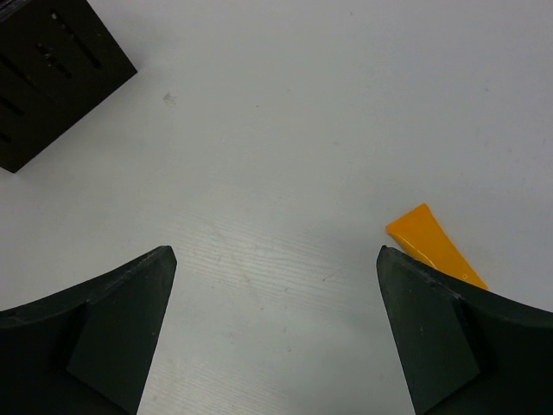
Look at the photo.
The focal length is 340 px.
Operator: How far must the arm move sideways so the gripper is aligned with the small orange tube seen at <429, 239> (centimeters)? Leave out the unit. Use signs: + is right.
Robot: 13.6
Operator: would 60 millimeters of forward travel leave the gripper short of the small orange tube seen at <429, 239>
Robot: Yep
